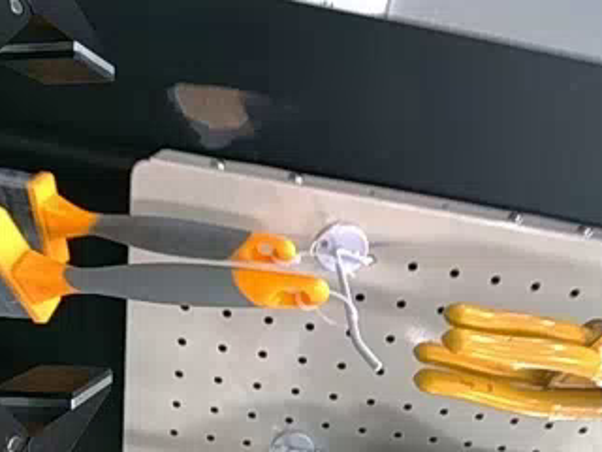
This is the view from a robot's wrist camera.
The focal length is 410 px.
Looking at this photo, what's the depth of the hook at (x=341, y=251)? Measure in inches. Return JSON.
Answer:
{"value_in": 10.1}
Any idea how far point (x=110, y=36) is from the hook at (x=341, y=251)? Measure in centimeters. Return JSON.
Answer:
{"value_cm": 20.1}
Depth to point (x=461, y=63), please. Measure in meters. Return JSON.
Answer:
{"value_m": 0.255}
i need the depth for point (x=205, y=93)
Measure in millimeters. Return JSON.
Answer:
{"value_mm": 270}
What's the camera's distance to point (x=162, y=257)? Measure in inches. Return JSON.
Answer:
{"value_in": 10.3}
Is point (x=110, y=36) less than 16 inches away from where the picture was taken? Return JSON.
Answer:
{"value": true}
